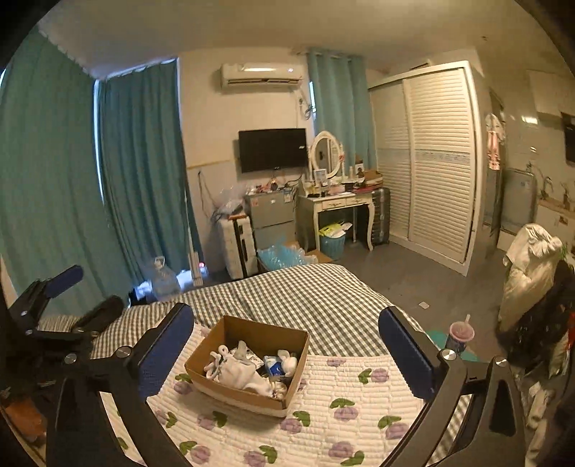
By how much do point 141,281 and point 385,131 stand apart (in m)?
3.374

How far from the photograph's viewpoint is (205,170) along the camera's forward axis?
205.4cm

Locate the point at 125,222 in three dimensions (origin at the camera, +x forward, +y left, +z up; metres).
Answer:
(1.864, 1.682, 0.191)

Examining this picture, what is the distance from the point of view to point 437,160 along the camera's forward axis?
68.32 inches

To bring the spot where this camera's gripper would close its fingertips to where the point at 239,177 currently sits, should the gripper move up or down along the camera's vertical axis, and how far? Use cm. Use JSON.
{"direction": "up", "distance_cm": 68.9}

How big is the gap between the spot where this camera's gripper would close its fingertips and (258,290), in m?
0.673

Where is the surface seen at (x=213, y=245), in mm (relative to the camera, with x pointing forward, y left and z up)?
(2289, 785, -50)

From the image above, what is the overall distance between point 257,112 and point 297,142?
0.543 m

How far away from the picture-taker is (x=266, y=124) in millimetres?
2111

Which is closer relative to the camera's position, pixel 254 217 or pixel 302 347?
pixel 302 347

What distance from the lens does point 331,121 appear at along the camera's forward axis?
228.3cm

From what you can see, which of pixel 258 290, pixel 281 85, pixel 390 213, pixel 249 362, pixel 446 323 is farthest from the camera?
pixel 390 213

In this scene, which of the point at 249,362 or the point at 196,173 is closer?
the point at 249,362

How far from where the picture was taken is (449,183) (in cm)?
167.3

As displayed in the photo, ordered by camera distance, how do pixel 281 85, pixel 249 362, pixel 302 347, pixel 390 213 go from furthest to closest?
pixel 390 213 > pixel 281 85 > pixel 302 347 > pixel 249 362

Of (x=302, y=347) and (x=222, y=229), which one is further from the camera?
(x=222, y=229)

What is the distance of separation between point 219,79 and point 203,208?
1.415 meters

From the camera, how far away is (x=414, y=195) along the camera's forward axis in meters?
2.159

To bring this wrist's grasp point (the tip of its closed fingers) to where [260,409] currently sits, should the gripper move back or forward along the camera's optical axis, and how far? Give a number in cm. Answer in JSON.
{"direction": "forward", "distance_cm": 20.9}

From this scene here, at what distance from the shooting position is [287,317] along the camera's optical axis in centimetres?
64.8

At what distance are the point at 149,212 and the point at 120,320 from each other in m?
1.702

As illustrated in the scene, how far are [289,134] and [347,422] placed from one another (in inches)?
93.31

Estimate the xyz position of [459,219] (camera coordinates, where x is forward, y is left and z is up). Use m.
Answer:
(1.656, -1.661, 0.211)

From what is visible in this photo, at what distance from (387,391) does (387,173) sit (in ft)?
8.684

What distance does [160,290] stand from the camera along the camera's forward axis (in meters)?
1.618

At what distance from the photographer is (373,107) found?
234.0 cm

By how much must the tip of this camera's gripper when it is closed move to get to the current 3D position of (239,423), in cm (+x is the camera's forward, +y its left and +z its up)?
(21.3, 10.0, -34.7)
